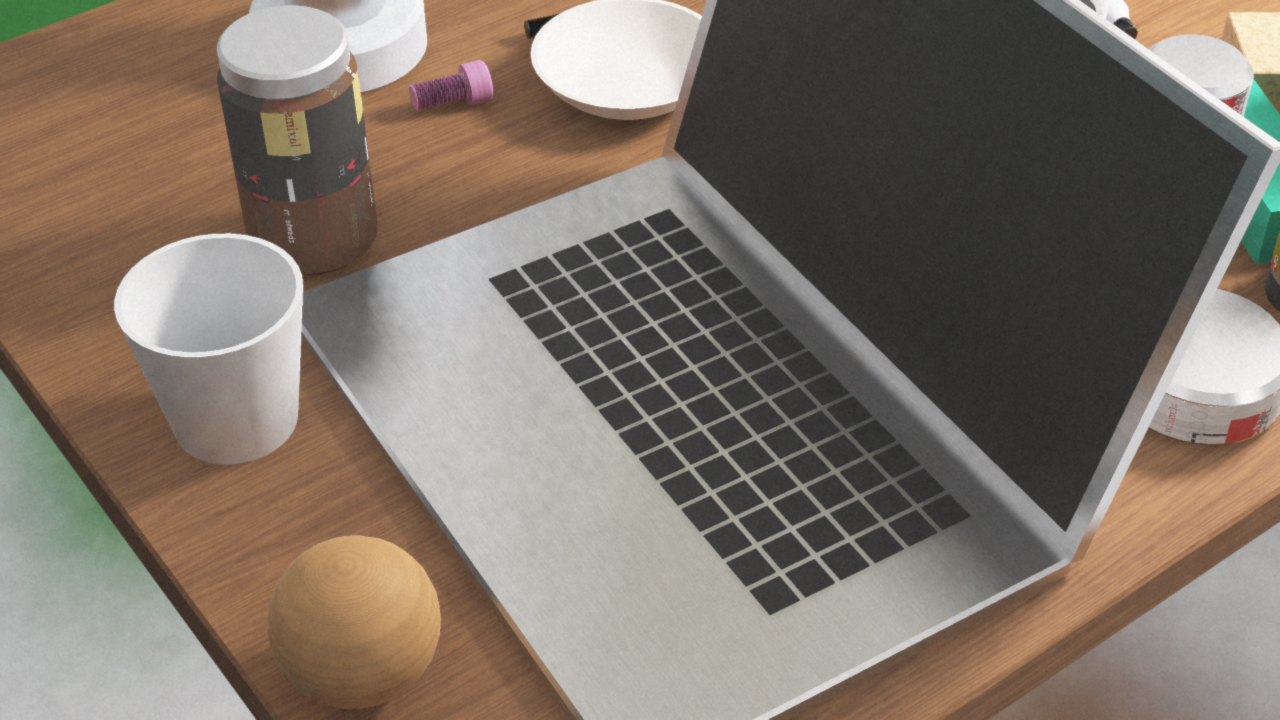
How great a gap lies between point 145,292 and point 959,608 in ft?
1.334

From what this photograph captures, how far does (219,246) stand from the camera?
3.050 feet

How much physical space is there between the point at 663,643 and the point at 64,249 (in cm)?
42.9

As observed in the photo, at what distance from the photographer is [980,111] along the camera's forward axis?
879mm

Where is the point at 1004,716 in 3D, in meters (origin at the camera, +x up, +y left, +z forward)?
(-0.310, -0.317, 1.682)

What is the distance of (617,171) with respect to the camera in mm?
1098

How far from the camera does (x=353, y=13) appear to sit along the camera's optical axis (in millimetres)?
1138

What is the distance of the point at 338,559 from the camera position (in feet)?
2.604

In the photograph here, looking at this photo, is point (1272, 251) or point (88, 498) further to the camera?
point (88, 498)

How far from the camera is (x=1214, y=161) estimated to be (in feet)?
2.543

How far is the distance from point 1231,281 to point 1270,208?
43 mm

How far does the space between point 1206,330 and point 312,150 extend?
452 millimetres

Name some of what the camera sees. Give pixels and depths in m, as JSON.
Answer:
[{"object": "ball", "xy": [353, 622], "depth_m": 0.780}, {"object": "cup", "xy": [214, 314], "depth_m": 0.950}]

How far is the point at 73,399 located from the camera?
96.7 centimetres

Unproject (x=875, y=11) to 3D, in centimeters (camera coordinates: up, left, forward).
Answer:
(16.7, -11.3, 92.8)

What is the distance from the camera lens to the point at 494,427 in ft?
3.062

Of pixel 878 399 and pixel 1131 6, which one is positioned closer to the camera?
pixel 878 399

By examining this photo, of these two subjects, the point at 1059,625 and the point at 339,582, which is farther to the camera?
the point at 1059,625
